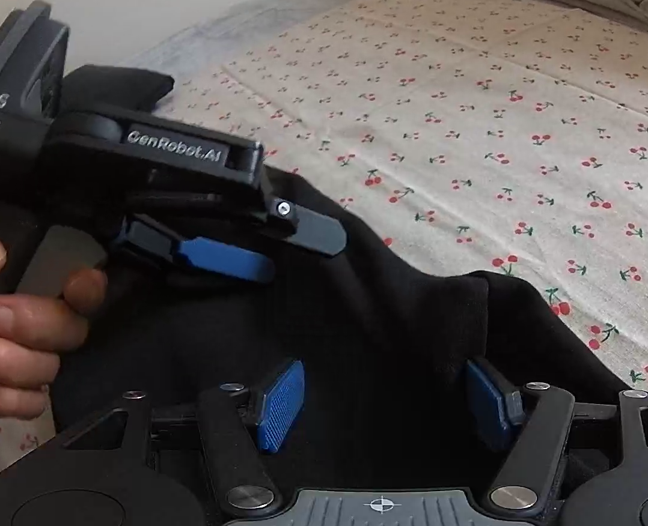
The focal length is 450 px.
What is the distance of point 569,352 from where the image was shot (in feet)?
0.424

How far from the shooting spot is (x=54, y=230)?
0.535 ft

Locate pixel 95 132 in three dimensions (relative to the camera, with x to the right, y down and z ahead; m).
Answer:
(-0.080, -0.044, 0.136)

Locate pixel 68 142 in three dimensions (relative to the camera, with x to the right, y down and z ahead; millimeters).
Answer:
(-87, -40, 130)

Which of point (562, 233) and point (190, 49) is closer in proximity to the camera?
point (562, 233)

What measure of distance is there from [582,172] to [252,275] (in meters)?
0.215

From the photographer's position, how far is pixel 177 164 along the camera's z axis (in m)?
0.146

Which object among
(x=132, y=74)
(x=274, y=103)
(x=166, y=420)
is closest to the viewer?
(x=166, y=420)

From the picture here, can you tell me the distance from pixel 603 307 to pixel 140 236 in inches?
9.21

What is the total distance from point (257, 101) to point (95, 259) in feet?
1.033

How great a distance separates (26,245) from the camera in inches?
6.02

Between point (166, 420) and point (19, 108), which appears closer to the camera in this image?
point (166, 420)

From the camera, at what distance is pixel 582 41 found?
370 millimetres

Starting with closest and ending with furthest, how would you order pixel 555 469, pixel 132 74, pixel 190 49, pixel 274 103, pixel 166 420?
1. pixel 555 469
2. pixel 166 420
3. pixel 274 103
4. pixel 132 74
5. pixel 190 49

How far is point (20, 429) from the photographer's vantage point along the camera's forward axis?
0.237 metres

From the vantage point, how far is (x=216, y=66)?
1.828 ft

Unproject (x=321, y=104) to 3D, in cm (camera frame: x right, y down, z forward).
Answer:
(-0.5, -14.6, 39.9)

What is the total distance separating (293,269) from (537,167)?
17.2cm

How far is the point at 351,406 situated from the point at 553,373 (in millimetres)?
75

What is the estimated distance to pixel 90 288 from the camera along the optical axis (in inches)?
6.50

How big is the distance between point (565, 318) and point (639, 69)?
0.301m

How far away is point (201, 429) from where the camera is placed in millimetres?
81

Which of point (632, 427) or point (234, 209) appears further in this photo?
point (234, 209)
